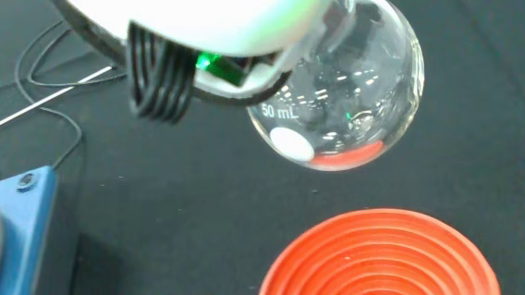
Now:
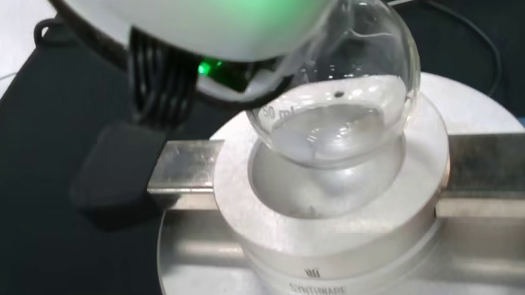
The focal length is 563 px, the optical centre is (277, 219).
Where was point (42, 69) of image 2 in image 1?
out of view
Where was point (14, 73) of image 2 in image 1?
out of view
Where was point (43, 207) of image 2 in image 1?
out of view
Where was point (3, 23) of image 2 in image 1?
out of view
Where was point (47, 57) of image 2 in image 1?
out of view
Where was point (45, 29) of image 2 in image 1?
out of view
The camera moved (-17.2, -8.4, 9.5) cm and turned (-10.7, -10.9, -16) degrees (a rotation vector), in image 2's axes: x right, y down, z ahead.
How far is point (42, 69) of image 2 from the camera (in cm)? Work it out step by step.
In image 1: out of view, so can't triangulate
Depth ≈ 47.2 cm
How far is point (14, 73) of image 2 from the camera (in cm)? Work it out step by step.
In image 1: out of view, so can't triangulate
Depth ≈ 48.1 cm
